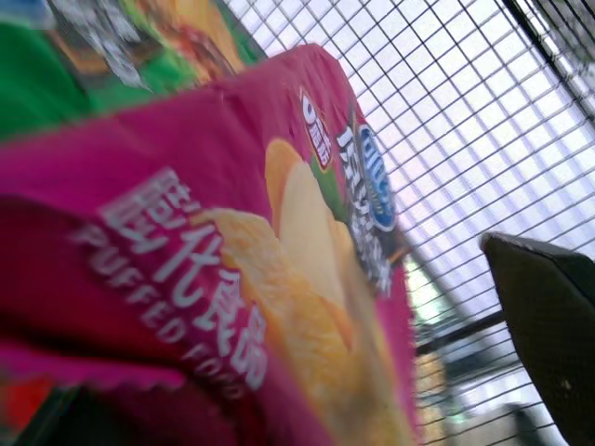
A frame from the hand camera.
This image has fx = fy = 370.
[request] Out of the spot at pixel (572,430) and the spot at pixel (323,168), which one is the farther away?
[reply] spot at pixel (323,168)
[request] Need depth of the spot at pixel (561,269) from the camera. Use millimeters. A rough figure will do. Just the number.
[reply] 70
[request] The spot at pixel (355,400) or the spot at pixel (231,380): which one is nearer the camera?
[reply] spot at pixel (231,380)
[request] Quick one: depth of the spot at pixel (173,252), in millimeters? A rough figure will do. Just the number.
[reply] 66
